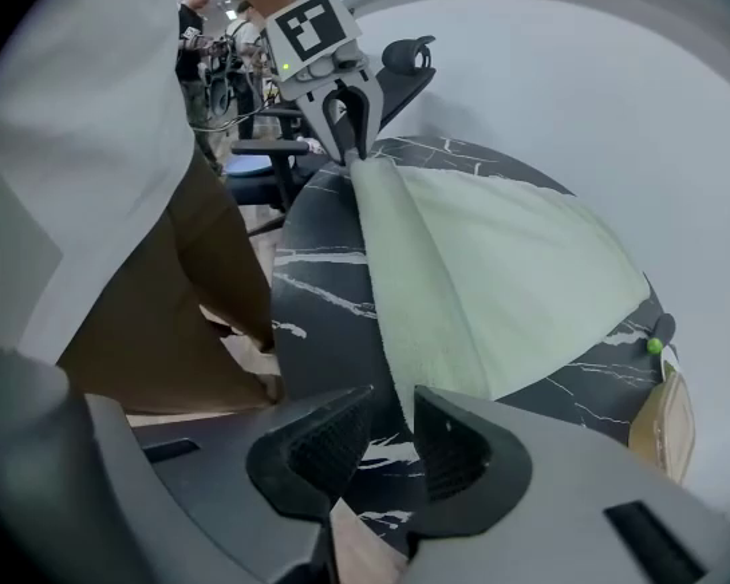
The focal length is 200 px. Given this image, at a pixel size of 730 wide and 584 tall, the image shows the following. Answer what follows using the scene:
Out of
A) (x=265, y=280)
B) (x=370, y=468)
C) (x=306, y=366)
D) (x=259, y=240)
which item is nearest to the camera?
(x=370, y=468)

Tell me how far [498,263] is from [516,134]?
0.762 m

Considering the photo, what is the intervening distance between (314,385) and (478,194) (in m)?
0.301

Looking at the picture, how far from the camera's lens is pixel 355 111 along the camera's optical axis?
0.208 meters

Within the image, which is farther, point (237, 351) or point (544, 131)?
point (237, 351)

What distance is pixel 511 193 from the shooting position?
0.865 feet

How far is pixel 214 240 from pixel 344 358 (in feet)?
1.016

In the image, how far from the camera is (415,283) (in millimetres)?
154

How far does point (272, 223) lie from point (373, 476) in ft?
3.945

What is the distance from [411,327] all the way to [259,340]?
0.649 m

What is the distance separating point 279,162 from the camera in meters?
0.567

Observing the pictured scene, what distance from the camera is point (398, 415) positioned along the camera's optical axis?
109 mm

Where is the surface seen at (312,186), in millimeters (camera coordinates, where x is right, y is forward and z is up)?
(-67, 232, 130)

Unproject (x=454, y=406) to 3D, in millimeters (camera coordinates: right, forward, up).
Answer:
(39, 77, -51)

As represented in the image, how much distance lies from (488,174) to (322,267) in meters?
0.372

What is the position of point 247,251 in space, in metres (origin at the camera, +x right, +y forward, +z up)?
(-0.240, 0.382, 0.081)

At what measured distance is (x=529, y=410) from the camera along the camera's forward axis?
0.106 metres

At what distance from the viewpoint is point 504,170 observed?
347mm

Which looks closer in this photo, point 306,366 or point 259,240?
point 306,366

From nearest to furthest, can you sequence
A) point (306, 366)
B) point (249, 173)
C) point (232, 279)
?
point (306, 366)
point (232, 279)
point (249, 173)

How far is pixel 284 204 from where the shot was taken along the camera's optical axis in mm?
718

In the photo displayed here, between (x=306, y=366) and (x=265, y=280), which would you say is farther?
(x=265, y=280)

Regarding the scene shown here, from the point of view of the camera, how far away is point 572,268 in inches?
7.30
